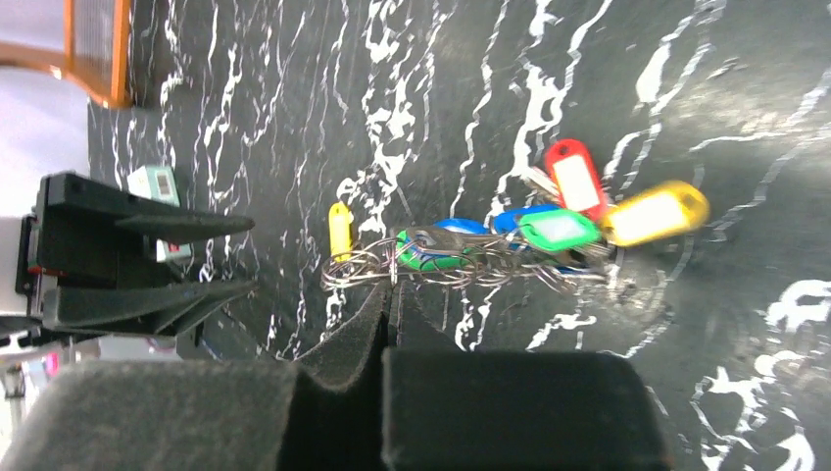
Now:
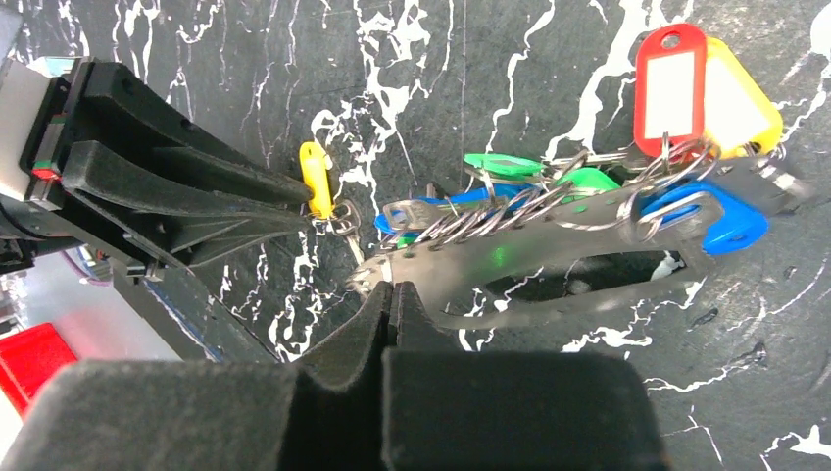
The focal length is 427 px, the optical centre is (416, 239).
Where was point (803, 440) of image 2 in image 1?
[715, 381]
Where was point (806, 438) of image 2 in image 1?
[717, 378]
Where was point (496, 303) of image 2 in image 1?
[480, 309]
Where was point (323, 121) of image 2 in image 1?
[345, 187]
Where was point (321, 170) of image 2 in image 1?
[345, 224]
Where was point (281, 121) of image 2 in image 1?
[315, 191]
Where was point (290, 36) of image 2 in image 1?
[321, 131]
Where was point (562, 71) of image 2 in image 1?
[501, 130]
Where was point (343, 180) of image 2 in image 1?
[361, 229]
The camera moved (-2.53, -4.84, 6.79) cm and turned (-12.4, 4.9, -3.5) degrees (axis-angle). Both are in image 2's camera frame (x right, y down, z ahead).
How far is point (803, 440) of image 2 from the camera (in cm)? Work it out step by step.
In image 1: (715, 381)
Lens distortion: small
Without the rotation = (715, 381) rotated by (12.4, -4.9, 3.5) degrees = (645, 294)
Shift in x = 645 - 803 = -158 px
Pixels from centre = 645 - 416 = 229 px
Depth = (focal length * move right - pixels from centre * move ahead) / shift = (427 * (-2.53) - 229 * 6.79) / (-158) = (-1080.31 - 1554.91) / (-158) = -2635.22 / (-158) = 16.7 cm
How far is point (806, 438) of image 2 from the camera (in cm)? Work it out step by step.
In image 1: (717, 378)
Lens distortion: small
Without the rotation = (717, 378) rotated by (12.4, -4.9, 3.5) degrees = (648, 292)
Shift in x = 648 - 806 = -158 px
Pixels from centre = 648 - 416 = 232 px
Depth = (focal length * move right - pixels from centre * move ahead) / shift = (427 * (-2.53) - 232 * 6.79) / (-158) = (-1080.31 - 1575.28) / (-158) = -2655.59 / (-158) = 16.8 cm
